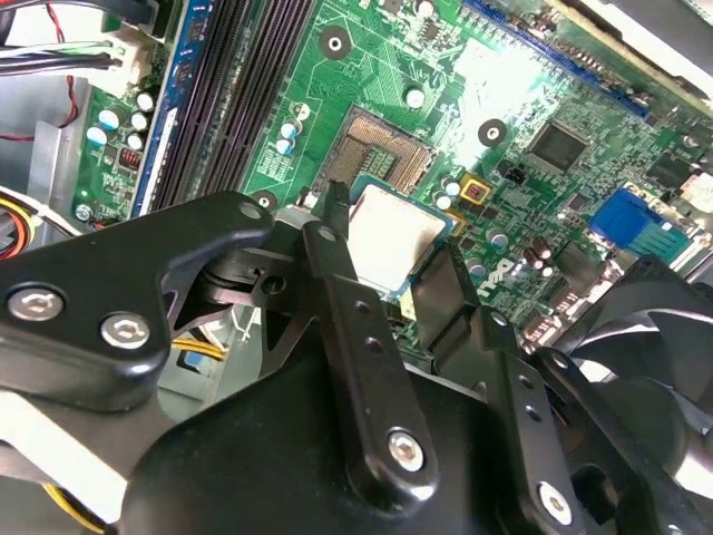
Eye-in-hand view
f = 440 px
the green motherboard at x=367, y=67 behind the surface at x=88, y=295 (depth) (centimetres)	11.0
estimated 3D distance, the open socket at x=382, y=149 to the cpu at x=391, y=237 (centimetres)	5.7
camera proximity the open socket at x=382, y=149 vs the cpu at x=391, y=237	cpu
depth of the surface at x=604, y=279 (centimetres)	19.1
